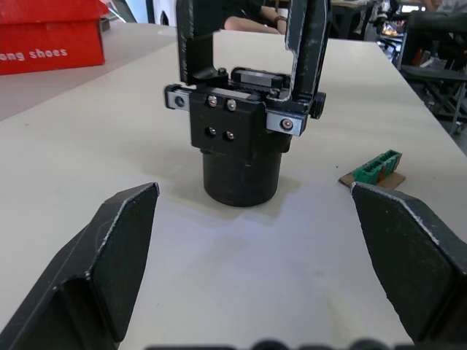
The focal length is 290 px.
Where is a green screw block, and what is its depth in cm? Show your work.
Location: (383, 165)
Edge pixels: (373, 158), (384, 177)
Size in the image = sqrt((384 - 373)**2 + (177 - 158)**2) = 22 px
Actual size ~ 1.5 cm
Depth = focal length * actual size / size in the image = 290 * 1.5 / 22 = 19.8 cm
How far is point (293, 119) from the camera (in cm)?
13.2
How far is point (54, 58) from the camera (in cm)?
37.5
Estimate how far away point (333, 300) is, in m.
0.12
